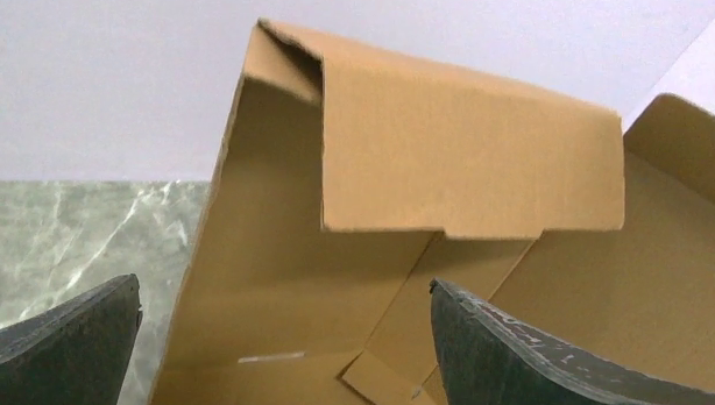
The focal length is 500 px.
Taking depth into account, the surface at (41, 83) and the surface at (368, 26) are 0.303 m apart.
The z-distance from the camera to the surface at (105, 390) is 0.115 m.
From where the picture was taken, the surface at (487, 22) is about 0.580 m away.
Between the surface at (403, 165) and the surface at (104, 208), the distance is 0.355 m.
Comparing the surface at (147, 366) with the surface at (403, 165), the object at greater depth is the surface at (147, 366).
